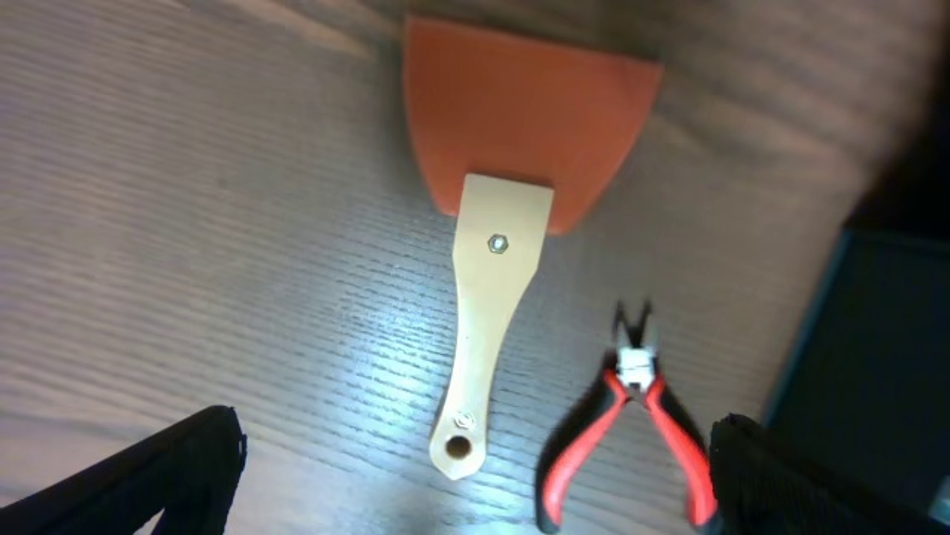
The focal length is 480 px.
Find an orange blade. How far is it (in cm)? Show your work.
Pixel: (529, 109)
Edge pixels: (406, 110), (627, 152)
Size in the image = sqrt((627 - 406)^2 + (152 - 110)^2) = 225 px
Actual size ≈ 8.4 cm
Depth = focal length * actual size / size in the image = 480 * 8.4 / 225 = 17.9 cm
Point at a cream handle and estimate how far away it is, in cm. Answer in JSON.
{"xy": [506, 207], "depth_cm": 17.9}
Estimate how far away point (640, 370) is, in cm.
20.0
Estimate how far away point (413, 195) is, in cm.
19.4
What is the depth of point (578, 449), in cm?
20.4
